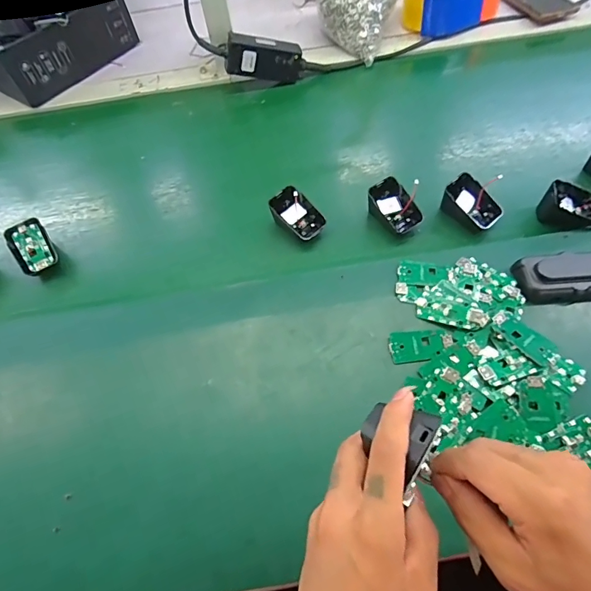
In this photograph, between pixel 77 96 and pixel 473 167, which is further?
pixel 77 96

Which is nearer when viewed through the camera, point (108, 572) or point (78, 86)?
point (108, 572)

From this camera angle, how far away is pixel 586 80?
2.036ft

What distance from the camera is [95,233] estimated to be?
0.55 metres

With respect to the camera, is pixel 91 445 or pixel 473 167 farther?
pixel 473 167

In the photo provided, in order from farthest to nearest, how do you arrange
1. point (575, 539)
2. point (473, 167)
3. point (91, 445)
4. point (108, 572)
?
point (473, 167) > point (91, 445) > point (108, 572) > point (575, 539)

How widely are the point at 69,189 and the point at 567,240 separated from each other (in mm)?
658

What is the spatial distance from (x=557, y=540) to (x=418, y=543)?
0.07 metres

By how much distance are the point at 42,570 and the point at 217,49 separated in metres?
0.68

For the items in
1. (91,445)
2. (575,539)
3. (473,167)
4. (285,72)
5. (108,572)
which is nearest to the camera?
(575,539)

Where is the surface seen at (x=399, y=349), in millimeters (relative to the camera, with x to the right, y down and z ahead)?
(108, 56, 428)

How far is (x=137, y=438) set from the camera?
449 mm

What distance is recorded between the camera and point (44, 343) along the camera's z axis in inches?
18.48

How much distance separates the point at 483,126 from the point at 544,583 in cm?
58.0

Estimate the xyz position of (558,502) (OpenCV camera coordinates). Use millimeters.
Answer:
(126, 99, 197)

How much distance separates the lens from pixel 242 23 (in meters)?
0.78

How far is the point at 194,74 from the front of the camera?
698mm

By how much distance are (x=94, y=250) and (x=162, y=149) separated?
21.3 cm

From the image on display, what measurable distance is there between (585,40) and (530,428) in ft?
2.23

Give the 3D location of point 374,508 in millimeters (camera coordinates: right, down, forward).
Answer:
(41, 109, 211)

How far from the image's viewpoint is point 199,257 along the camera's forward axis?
55.7 centimetres

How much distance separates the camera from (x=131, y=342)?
1.612 ft

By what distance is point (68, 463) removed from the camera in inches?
16.14
